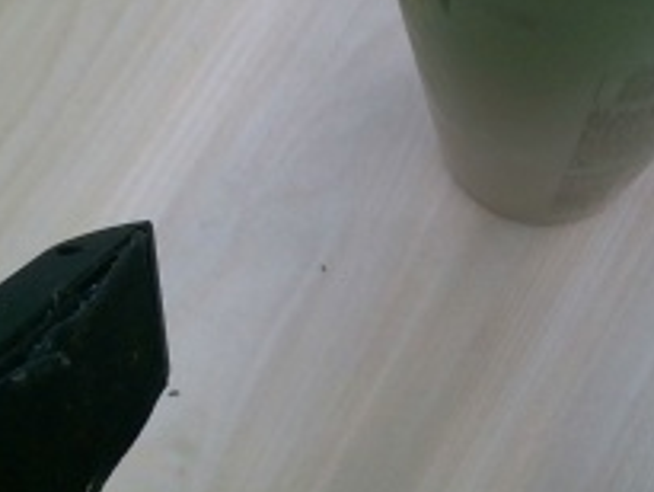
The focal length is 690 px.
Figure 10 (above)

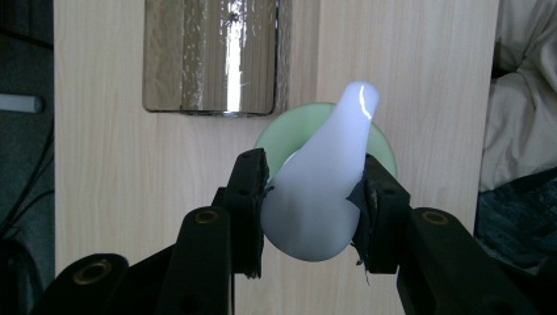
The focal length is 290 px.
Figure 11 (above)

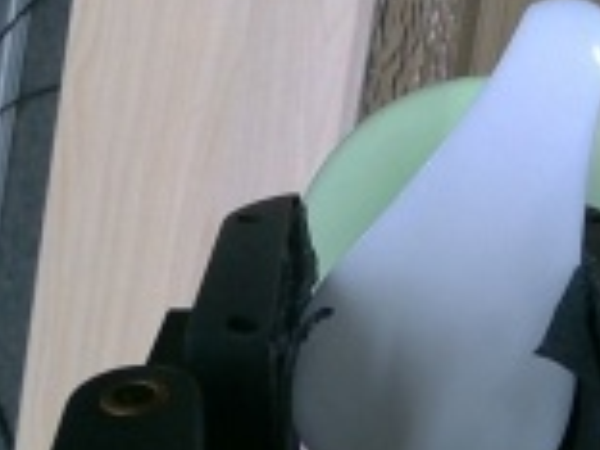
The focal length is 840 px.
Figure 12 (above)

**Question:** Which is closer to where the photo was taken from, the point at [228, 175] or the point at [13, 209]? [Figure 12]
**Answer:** The point at [228, 175].

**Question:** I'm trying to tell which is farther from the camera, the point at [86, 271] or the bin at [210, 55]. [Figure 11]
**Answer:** The bin at [210, 55].

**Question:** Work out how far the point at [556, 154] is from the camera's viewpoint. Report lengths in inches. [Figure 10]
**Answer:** Roughly 5.8 inches.

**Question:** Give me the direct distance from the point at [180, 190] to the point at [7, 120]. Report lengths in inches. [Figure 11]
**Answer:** Roughly 55.2 inches.

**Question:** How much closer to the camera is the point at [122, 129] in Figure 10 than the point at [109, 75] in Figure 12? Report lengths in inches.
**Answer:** 8.6 inches.

